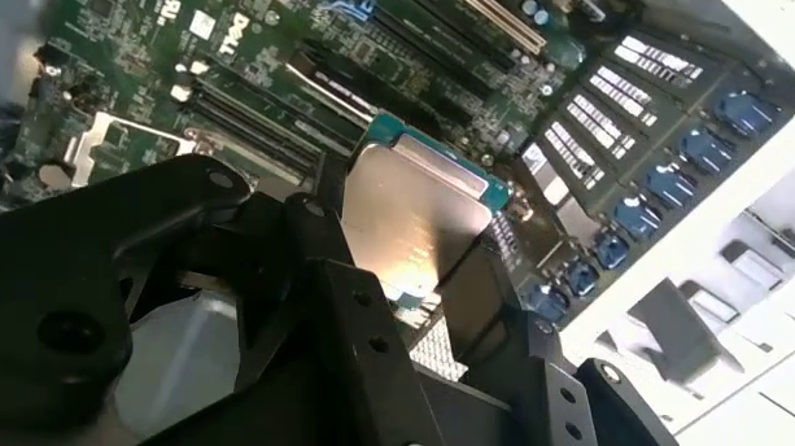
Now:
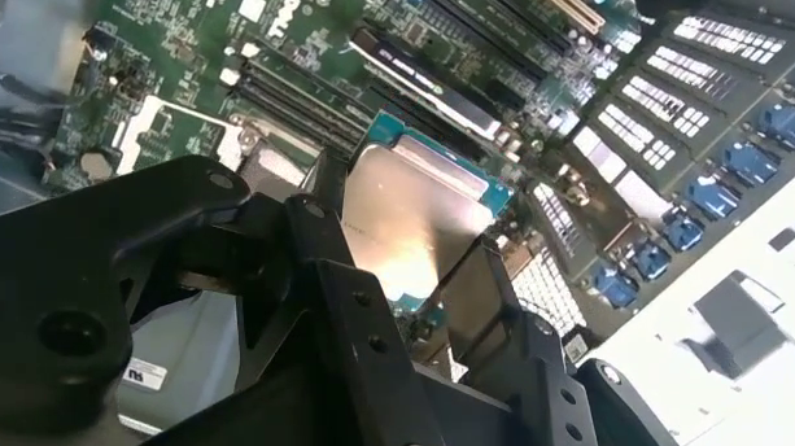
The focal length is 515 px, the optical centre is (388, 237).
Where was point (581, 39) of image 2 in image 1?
[524, 58]
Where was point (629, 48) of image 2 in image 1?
[575, 66]
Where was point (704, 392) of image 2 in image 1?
[663, 400]
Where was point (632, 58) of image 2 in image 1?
[577, 76]
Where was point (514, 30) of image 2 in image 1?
[460, 49]
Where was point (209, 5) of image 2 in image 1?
[160, 23]
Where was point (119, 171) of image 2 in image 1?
[75, 183]
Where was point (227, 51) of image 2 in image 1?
[178, 68]
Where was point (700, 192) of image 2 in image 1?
[624, 214]
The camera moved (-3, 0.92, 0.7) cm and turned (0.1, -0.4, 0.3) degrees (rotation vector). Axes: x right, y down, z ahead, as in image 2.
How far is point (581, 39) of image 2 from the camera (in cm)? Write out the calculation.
Same point in image 1: (524, 58)
Lens distortion: small
With the camera's turn undone = (524, 58) rotated by (-0.1, 0.4, -0.3) degrees = (527, 58)
Shift in x = 527 − 581 = -54 px
Pixels from centre = 527 − 388 = 139 px
Depth = (focal length × move right − pixels from centre × move ahead) / shift = (515 × (-3) − 139 × 0.7) / (-54) = (-1545 − 97.3) / (-54) = -1642.3 / (-54) = 30.4 cm
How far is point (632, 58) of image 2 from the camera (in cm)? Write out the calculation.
Same point in image 1: (577, 76)
Lens distortion: small
With the camera's turn undone = (577, 76) rotated by (-0.1, 0.4, -0.3) degrees = (580, 76)
Shift in x = 580 − 632 = -52 px
Pixels from centre = 580 − 388 = 192 px
Depth = (focal length × move right − pixels from centre × move ahead) / shift = (515 × (-3) − 192 × 0.7) / (-52) = (-1545 − 134.4) / (-52) = -1679.4 / (-52) = 32.3 cm
